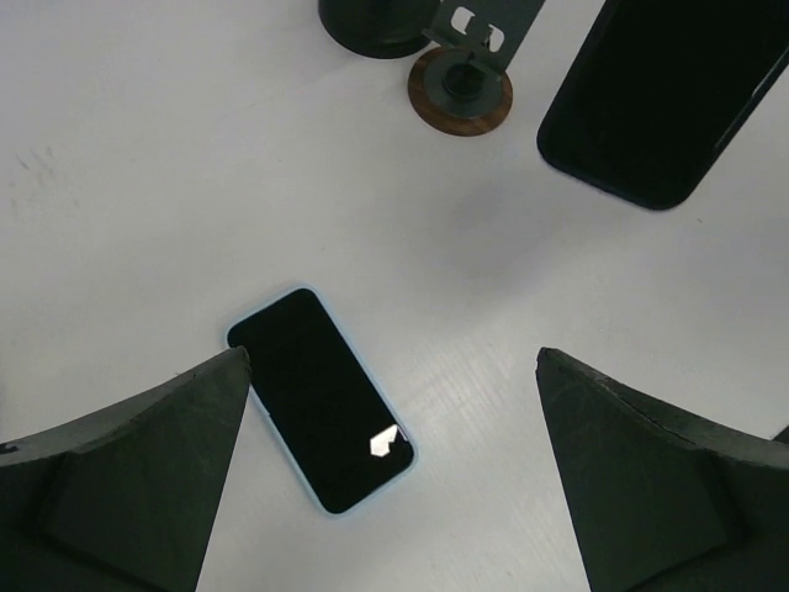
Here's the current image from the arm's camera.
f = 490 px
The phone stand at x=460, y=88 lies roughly 0.33 meters from the fingertips.
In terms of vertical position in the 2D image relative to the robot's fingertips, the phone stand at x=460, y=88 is further up.
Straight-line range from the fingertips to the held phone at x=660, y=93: 0.15 meters.
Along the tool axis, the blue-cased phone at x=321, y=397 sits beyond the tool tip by 0.08 meters.
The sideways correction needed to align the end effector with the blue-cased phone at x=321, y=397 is 0.05 meters to the left.
